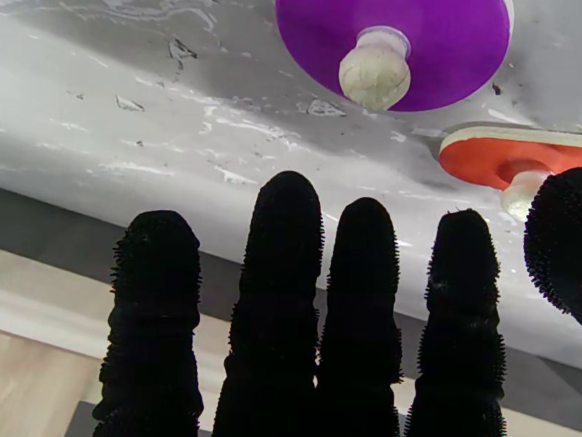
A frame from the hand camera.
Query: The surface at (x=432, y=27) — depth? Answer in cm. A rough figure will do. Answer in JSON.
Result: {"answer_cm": 7}
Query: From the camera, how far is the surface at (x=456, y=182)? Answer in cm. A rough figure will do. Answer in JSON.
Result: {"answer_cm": 12}
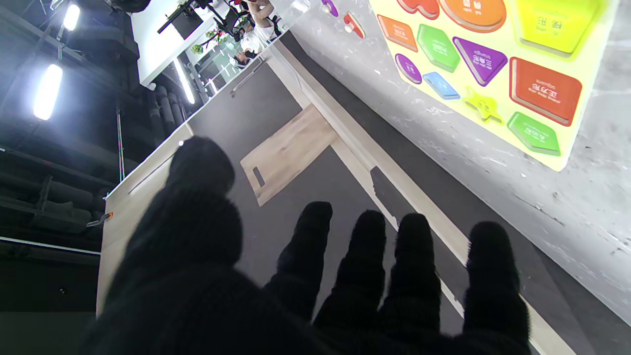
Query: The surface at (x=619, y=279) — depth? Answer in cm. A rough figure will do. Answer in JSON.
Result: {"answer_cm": 28}
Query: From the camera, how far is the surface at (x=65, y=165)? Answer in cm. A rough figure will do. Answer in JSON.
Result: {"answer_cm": 250}
